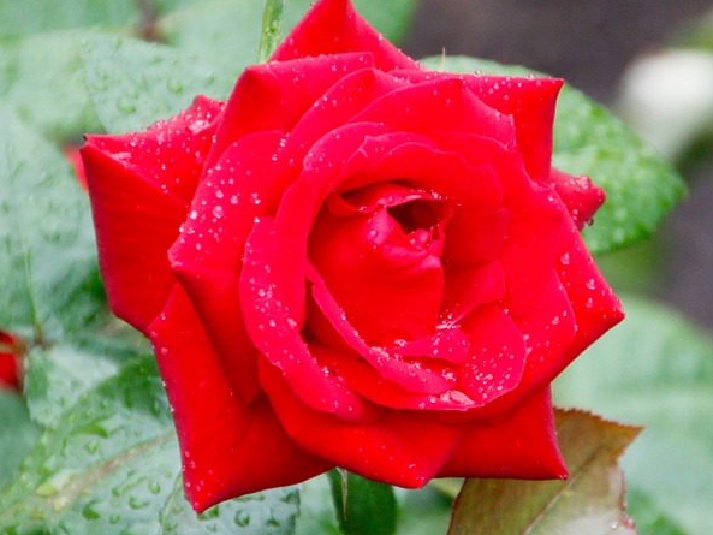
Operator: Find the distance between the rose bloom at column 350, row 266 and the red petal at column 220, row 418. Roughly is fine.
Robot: Roughly 31mm in a straight line.
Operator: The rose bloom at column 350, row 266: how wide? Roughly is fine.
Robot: Just about 82mm.
